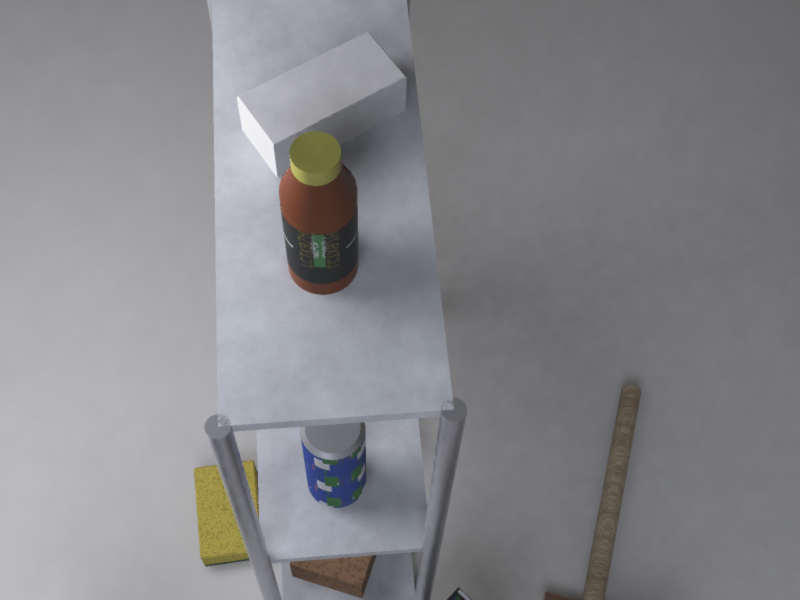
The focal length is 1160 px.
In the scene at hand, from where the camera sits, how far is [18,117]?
5.368 ft

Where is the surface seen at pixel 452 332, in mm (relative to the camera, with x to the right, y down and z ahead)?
(68, 42, 1493)

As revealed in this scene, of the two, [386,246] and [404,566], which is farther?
[404,566]

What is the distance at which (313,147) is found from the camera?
675 mm

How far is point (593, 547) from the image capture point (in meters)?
1.347

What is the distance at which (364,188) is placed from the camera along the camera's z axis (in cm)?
82.0

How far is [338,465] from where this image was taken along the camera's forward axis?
93.7cm

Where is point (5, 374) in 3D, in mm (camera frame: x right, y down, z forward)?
(-495, 94, 1452)

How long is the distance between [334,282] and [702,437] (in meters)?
0.808

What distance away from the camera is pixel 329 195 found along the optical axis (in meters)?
0.688

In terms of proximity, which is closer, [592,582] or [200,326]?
[592,582]

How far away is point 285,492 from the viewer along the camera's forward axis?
1.046 m

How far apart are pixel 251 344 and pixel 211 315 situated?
751 millimetres

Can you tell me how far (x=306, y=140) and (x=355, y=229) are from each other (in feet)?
0.262

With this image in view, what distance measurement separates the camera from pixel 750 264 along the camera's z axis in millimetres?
1551

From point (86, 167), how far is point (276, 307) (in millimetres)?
916

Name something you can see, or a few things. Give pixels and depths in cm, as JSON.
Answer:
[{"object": "box", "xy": [323, 99], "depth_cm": 80.6}, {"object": "bottle", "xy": [319, 215], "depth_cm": 69.4}]
